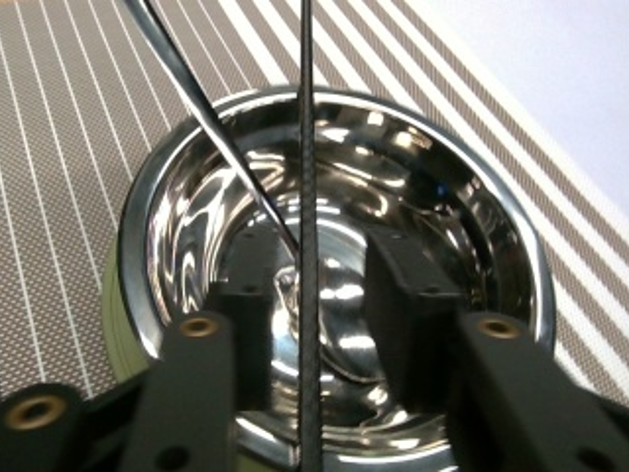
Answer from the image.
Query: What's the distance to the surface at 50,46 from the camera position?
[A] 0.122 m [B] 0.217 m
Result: B
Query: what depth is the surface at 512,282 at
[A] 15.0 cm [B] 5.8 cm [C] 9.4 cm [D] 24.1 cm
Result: A
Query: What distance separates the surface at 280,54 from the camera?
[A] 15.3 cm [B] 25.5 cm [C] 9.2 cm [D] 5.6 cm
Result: B
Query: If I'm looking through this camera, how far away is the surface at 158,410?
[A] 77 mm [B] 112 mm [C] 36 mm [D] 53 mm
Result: D
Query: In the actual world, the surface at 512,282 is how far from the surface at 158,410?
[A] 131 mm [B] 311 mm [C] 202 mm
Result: A
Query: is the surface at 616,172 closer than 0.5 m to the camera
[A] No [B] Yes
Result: B
